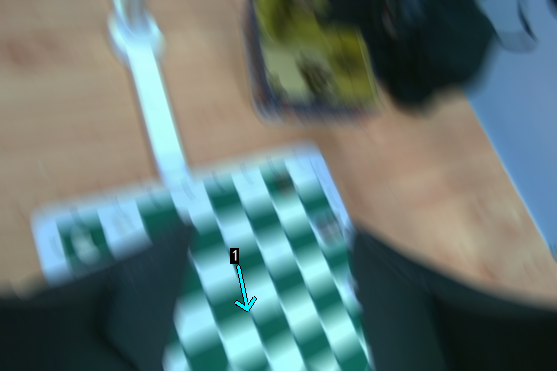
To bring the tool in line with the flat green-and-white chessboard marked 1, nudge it left.
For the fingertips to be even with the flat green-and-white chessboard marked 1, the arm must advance 1.8 inches.
